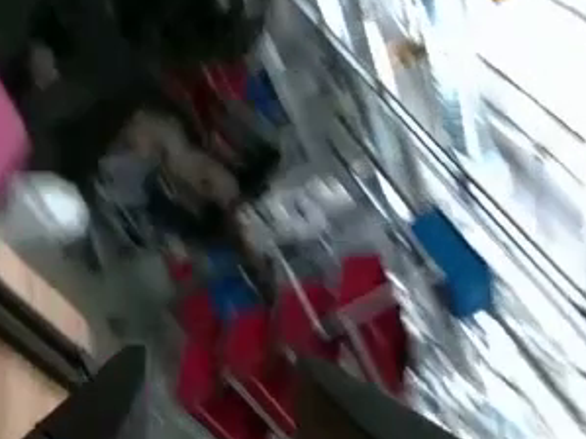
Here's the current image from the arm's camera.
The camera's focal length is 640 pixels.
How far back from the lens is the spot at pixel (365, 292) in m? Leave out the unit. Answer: 3.23
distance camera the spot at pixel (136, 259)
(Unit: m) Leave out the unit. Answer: 4.04
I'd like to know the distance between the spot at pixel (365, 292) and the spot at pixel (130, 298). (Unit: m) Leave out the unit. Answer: 1.44
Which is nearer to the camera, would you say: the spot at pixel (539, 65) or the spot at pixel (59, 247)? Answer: spot at pixel (59, 247)
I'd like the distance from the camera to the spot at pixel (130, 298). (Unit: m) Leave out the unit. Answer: 3.77
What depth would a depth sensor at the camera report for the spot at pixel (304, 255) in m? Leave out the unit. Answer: 3.52
